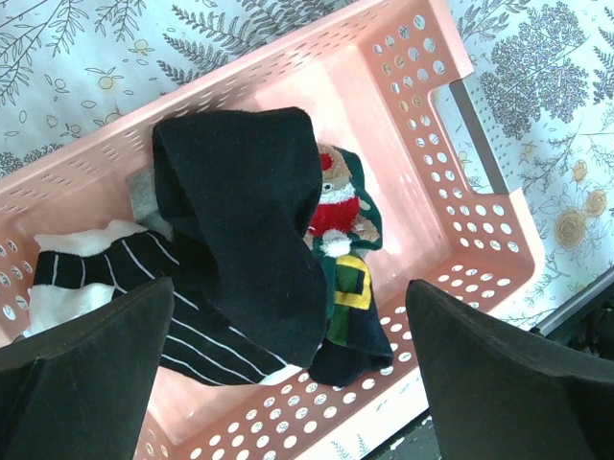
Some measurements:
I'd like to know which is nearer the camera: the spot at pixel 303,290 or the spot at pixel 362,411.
spot at pixel 303,290
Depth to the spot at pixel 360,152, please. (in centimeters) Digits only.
32.0
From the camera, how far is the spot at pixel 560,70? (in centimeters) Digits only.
38.0
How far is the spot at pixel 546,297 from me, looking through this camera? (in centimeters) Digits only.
39.8
